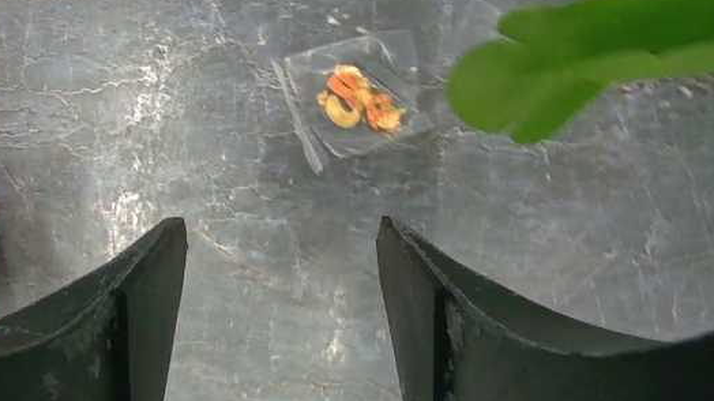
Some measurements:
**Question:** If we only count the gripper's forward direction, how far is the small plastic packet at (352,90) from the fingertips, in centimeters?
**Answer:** 6 cm.

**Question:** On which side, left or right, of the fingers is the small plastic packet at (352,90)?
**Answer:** Right.

